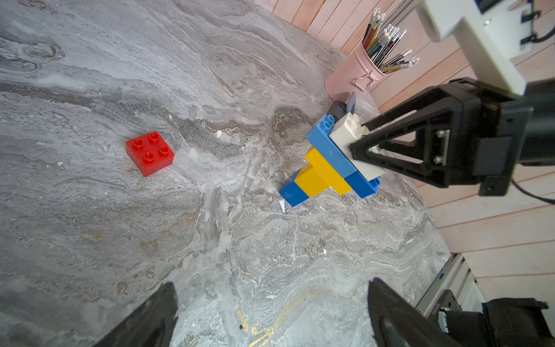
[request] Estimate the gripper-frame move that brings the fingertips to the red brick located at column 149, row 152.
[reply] Left: 11.9 cm, up: 2.3 cm, forward: 11.7 cm
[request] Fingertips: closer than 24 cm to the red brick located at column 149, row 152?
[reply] Yes
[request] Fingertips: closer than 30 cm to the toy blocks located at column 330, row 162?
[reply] Yes
